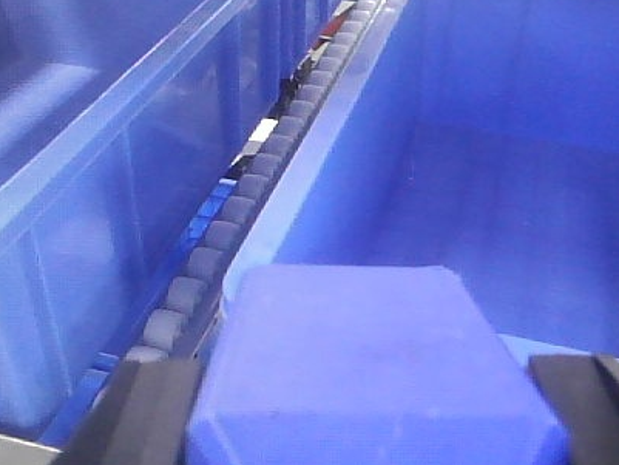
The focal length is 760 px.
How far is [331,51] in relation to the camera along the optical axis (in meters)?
0.793

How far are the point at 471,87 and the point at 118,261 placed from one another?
1.254ft

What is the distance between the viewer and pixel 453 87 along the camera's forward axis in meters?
0.723

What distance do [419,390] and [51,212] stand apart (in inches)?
14.60

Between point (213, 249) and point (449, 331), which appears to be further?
point (213, 249)

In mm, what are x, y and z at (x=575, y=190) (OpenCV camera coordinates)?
(236, -37, 666)

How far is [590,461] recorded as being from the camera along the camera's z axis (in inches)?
3.30

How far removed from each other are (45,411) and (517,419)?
0.447 meters

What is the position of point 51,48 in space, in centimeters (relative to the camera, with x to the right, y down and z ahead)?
(-27.3, -19.6, 83.4)

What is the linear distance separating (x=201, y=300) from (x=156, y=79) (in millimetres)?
175

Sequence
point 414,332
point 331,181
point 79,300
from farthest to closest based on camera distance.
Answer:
point 79,300
point 331,181
point 414,332

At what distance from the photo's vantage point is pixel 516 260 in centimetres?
59.1

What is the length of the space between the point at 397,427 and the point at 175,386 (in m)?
0.035

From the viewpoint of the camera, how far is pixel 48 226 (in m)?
0.421

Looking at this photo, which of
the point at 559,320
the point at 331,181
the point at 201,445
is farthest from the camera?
the point at 559,320

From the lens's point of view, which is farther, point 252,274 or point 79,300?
point 79,300

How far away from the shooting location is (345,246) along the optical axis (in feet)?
1.661

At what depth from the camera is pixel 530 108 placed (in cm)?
71.5

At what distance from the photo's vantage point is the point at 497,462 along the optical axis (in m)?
0.074

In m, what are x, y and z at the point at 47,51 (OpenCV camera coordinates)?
(-0.279, -0.194, 0.839)

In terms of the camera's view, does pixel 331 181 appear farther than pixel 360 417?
Yes

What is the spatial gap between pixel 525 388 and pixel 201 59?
501 mm

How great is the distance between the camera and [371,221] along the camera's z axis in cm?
59.2
